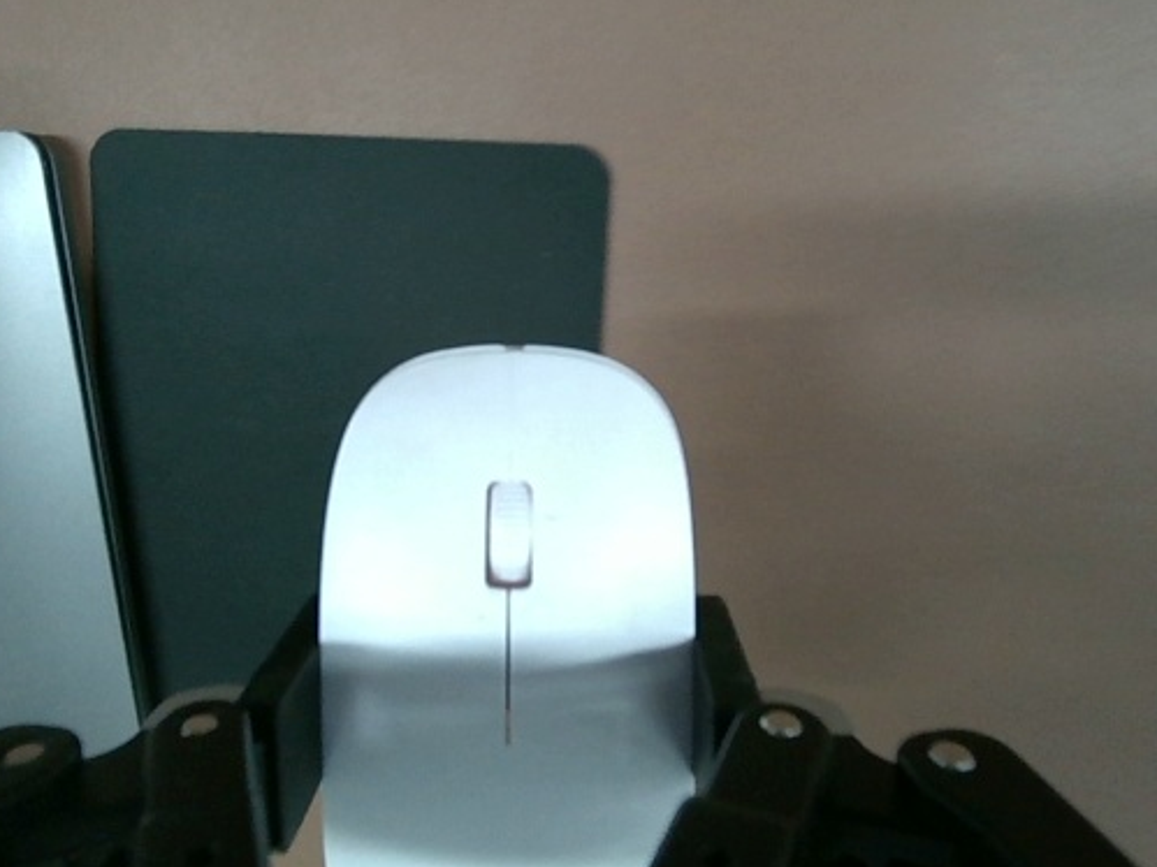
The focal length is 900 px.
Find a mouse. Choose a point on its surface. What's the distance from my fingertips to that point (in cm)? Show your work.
Where the fingertips would meet: at (514, 669), depth ≈ 16.4 cm
Mouse: at (508, 599), depth ≈ 13.4 cm
Forward = object depth − fingertip depth = 13.4 − 16.4 = -3.0 cm
Right of the fingertips ≈ 0.1 cm
Down from the fingertips ≈ -2.2 cm
Straight-line distance = √(forward² + right² + down²) = √((-3.0)² + 0.1² + (-2.2)²) = 3.7 cm
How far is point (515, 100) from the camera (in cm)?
26.4
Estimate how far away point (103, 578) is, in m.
0.286
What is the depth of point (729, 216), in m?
0.264
